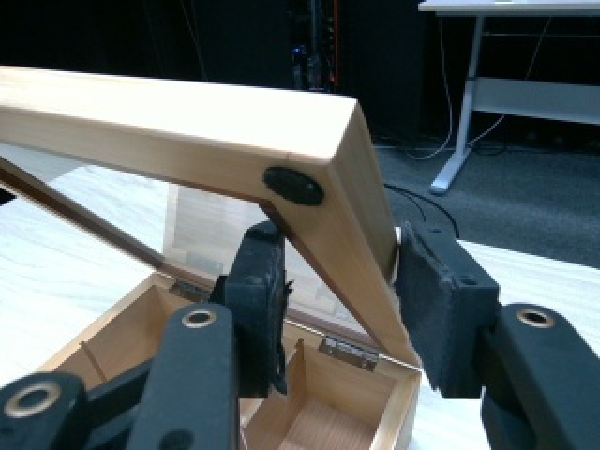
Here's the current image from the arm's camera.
i need the depth for the spot at pixel x=411, y=194
Round it. Reply in plain English. Answer: The estimated depth of the spot at pixel x=411, y=194 from the camera is 71 in.
Work out how far the spot at pixel x=302, y=192 is from the box at x=323, y=394. Round it. Reply in plain English. Answer: The real-world distance between the spot at pixel x=302, y=192 and the box at x=323, y=394 is approximately 11 in.
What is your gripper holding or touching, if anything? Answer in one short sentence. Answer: The gripper's fingers are on either side of the wooden frame of a box's raised lid.
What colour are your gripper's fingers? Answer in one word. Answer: Black
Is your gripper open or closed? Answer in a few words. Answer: Partly open
Which lies at the greater depth: the spot at pixel x=383, y=422 or the box at x=323, y=394? Reply in plain English. Answer: Of the spot at pixel x=383, y=422 and the box at x=323, y=394, the one farther from the camera is the box at x=323, y=394.
